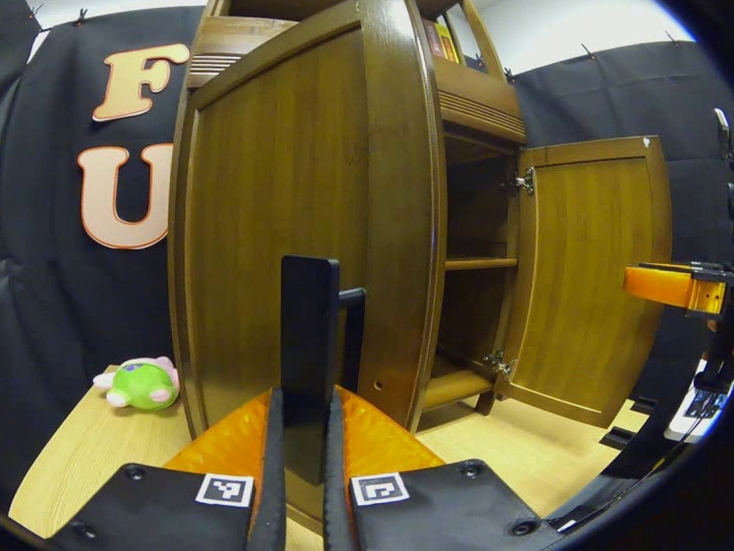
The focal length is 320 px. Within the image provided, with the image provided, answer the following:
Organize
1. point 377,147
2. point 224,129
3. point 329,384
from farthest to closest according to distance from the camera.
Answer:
point 224,129 > point 377,147 > point 329,384

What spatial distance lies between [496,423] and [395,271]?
0.633 meters

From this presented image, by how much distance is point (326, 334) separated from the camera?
113mm

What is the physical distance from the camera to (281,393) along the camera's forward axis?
0.124m

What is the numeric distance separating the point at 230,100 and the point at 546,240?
1.654 feet

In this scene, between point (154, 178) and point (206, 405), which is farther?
point (154, 178)

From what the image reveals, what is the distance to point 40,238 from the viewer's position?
0.469 metres

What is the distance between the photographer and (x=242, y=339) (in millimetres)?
237

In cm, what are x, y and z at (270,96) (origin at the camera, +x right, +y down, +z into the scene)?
(-6.5, -15.0, 18.9)

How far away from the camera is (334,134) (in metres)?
0.160

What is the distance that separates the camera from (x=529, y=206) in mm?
486

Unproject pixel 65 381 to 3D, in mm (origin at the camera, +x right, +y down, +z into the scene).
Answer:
(-816, 383, 530)

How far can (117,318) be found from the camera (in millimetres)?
634

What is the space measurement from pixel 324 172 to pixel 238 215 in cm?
9.7

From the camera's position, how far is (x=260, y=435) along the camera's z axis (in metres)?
0.093

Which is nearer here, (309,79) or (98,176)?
(309,79)

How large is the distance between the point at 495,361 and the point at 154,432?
687 millimetres

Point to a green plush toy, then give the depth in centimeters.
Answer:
(141, 384), 46.6 centimeters
